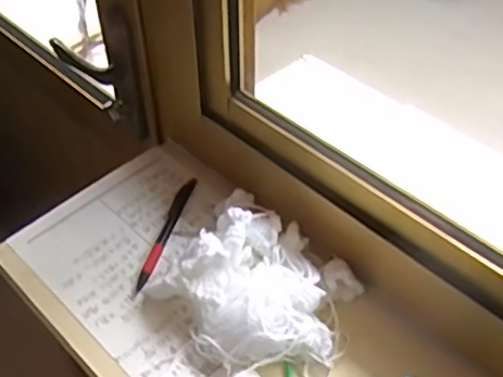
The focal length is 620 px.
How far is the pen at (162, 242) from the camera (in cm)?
60.0
